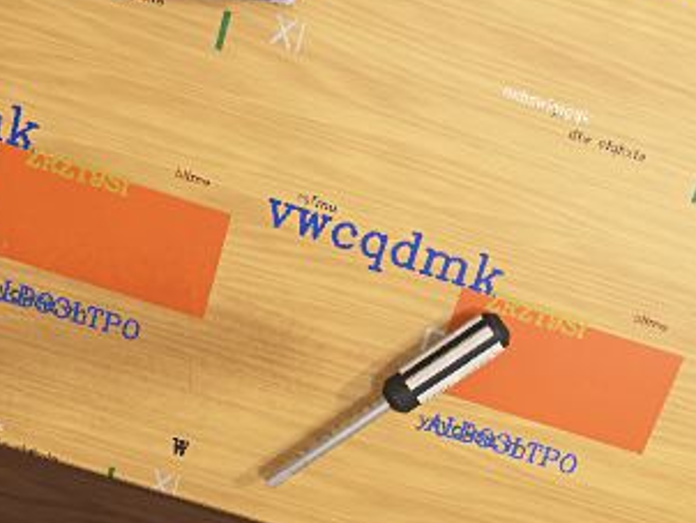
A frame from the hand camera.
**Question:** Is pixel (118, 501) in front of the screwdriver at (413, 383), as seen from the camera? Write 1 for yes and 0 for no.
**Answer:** 0

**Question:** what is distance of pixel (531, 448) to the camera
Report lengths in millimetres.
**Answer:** Approx. 313 millimetres

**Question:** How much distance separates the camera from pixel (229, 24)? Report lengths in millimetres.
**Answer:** Approx. 297 millimetres

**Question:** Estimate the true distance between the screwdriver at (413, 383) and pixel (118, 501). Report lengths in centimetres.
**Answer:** Approx. 77 centimetres

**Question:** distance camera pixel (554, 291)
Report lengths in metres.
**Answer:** Approx. 0.31 metres

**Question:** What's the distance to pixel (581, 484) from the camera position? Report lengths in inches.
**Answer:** Approx. 12 inches

